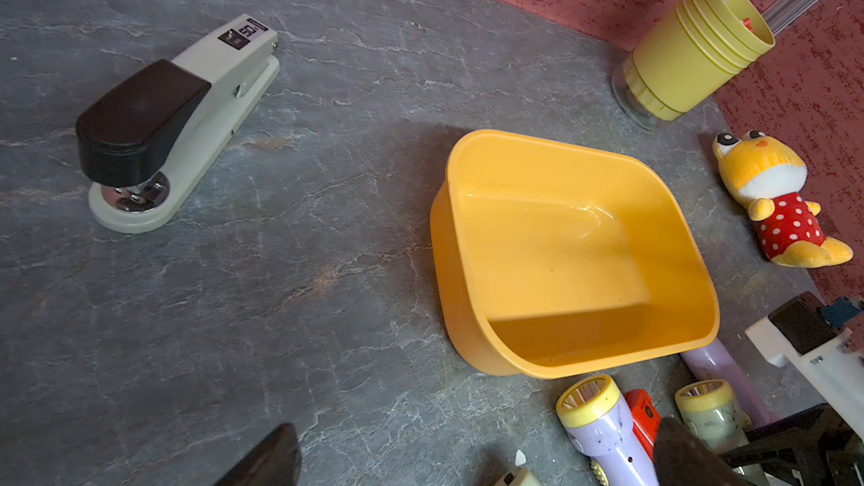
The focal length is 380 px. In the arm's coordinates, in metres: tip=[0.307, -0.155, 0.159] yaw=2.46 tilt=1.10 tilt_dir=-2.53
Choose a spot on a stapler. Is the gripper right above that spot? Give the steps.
Stapler: at (155, 131)
Spot straight below the gripper: (348, 462)
Error right in the picture ≈ -0.122 m
Error up in the picture ≈ 0.121 m
Picture right, in the arm's axes = (cos(yaw), sin(yaw)) = (cos(2.46), sin(2.46)) = (-0.777, 0.630)
Picture up, in the arm's axes = (-sin(yaw), cos(yaw)) = (-0.630, -0.777)
Move = error right * picture right + error up * picture up = -0.122 * (-0.777, 0.630) + 0.121 * (-0.630, -0.777) = (0.019, -0.171) m
New position = tip + move = (0.307, -0.155) + (0.019, -0.171) = (0.326, -0.326) m
Length of the move = sqrt(0.019^2 + (-0.171)^2) = 0.172 m
Lined up (within 0.02 m)? 0.172 >= 0.02, so no
